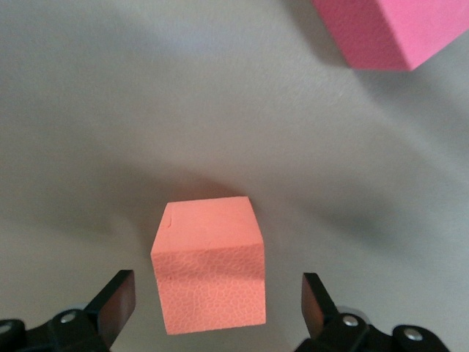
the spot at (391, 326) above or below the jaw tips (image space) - below
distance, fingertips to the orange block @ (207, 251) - 0.035 meters
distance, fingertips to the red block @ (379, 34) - 0.153 meters
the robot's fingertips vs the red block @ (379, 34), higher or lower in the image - lower
